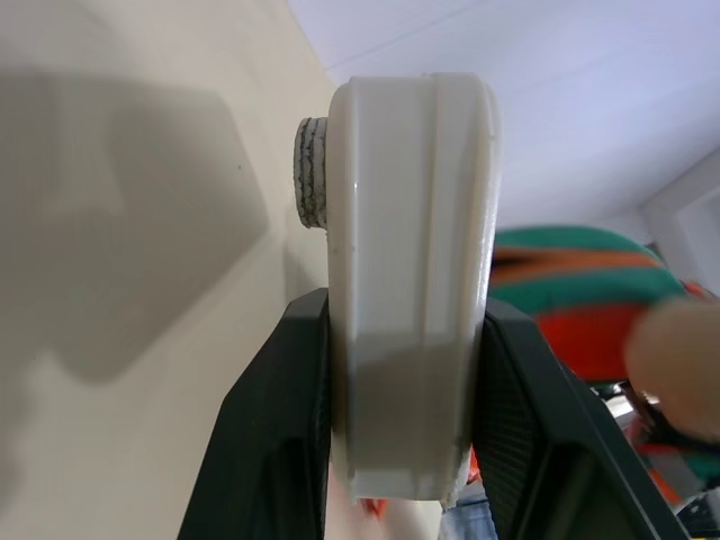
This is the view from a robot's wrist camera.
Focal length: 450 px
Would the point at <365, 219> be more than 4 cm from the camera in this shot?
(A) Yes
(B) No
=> (A) Yes
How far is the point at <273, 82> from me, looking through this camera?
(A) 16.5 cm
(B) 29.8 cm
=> (B) 29.8 cm
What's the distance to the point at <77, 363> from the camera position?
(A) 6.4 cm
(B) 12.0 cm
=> (B) 12.0 cm
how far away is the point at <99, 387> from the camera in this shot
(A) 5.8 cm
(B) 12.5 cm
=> (B) 12.5 cm
